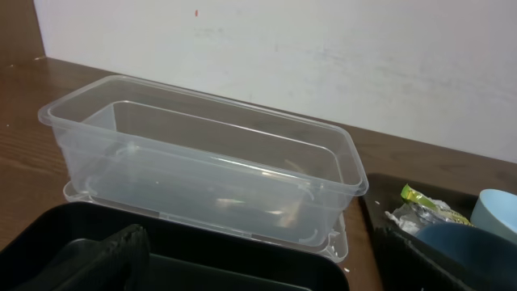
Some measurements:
### Report the distance the small light-blue bowl near (x=494, y=213) lies ahead of the fingertips along the gripper's heading.
Approximately 21.0 cm

### Align with the small light-blue bowl near (x=494, y=213): left or right?
Right

